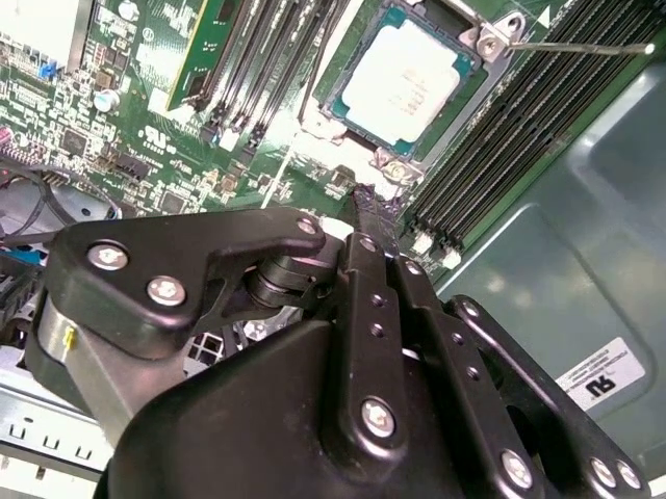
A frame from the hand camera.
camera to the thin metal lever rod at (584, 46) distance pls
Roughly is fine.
14 cm
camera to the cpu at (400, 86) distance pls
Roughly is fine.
19 cm
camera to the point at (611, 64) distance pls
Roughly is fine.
18 cm
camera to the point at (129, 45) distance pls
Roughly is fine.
19 cm
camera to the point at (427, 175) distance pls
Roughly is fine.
22 cm
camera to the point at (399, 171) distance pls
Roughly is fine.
21 cm
